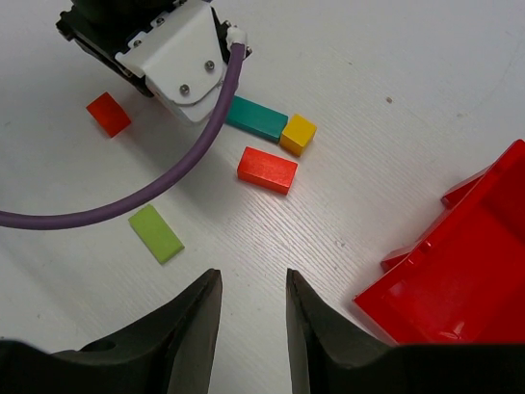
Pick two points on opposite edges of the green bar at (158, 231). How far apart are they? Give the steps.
True size: about 2.5 cm
Opposite edges: (144, 242), (166, 225)
Size in the image = sqrt((166 - 144)^2 + (242 - 225)^2) = 28 px
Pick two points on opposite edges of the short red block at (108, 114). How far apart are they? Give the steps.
True size: about 2.5 cm
Opposite edges: (98, 123), (120, 105)
Size in the image = sqrt((120 - 98)^2 + (123 - 105)^2) = 28 px
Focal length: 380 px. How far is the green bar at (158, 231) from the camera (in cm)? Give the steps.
Depth = focal length * true size / size in the image = 380 * 2.5 / 28 = 33.9 cm
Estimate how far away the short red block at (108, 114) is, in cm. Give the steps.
Depth = focal length * true size / size in the image = 380 * 2.5 / 28 = 33.9 cm
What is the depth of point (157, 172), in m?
0.358
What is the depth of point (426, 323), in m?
0.341
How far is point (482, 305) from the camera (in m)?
0.345
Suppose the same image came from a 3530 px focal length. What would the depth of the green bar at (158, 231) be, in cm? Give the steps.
Depth = focal length * true size / size in the image = 3530 * 2.5 / 28 = 315.2 cm
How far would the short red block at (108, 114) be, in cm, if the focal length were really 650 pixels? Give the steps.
Depth = focal length * true size / size in the image = 650 * 2.5 / 28 = 58.0 cm
